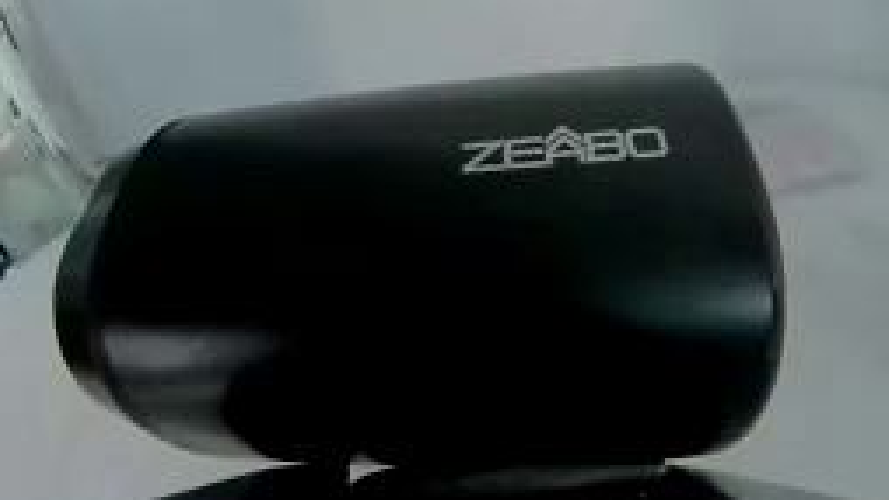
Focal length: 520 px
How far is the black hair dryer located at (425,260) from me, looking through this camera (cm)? 8.1 cm
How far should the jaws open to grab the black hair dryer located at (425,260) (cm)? 6.9 cm
